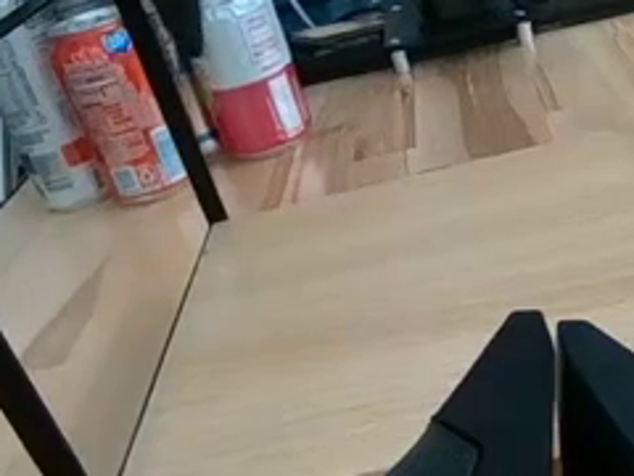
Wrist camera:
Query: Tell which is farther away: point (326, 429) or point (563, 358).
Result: Point (326, 429).
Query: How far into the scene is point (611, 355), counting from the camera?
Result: Roughly 87mm.
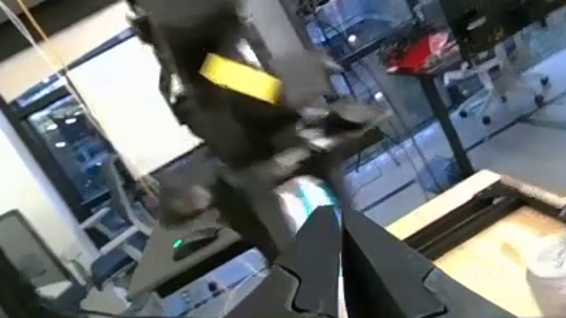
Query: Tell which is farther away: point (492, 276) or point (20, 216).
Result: Point (20, 216).
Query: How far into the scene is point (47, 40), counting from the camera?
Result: Roughly 3436mm.
